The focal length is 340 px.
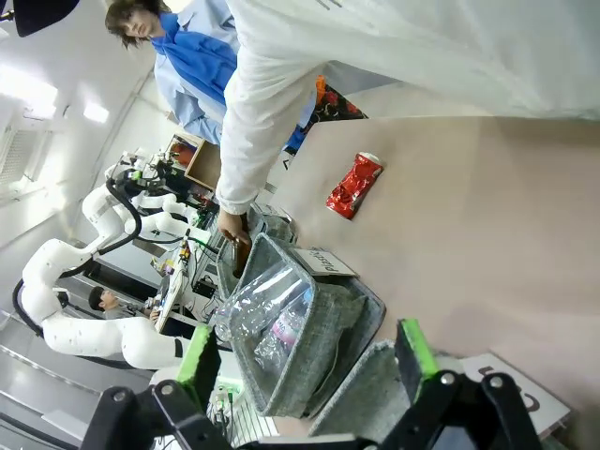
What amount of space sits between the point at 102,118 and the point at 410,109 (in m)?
4.236

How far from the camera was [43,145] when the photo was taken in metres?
2.647

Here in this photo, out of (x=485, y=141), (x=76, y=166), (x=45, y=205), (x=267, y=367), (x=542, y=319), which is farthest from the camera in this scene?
(x=76, y=166)

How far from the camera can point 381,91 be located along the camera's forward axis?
2615mm

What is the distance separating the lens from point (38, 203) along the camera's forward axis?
10.006 ft

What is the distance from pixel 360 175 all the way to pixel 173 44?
35.57 inches

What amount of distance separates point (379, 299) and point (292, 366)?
0.151m

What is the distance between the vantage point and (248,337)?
659 mm

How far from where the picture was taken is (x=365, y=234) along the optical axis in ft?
1.834

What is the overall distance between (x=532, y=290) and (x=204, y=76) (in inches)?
43.59

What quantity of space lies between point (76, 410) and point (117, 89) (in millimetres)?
4313

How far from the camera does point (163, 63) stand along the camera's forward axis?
110.5cm

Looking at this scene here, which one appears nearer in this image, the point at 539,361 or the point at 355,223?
the point at 539,361

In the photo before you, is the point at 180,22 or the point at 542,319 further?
the point at 180,22

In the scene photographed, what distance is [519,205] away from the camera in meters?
0.320

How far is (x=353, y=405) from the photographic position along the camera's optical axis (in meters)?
0.331

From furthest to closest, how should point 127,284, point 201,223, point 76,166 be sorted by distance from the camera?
1. point 127,284
2. point 76,166
3. point 201,223

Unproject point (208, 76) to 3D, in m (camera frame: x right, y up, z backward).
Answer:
(-0.312, 0.524, -1.034)

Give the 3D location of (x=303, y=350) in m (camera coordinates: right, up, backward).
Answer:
(0.003, -0.148, -0.404)

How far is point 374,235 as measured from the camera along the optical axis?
539 millimetres

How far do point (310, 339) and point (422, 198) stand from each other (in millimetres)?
256

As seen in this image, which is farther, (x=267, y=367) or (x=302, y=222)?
(x=302, y=222)

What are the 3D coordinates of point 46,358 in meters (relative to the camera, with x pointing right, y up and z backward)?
(-2.343, -1.170, -2.328)
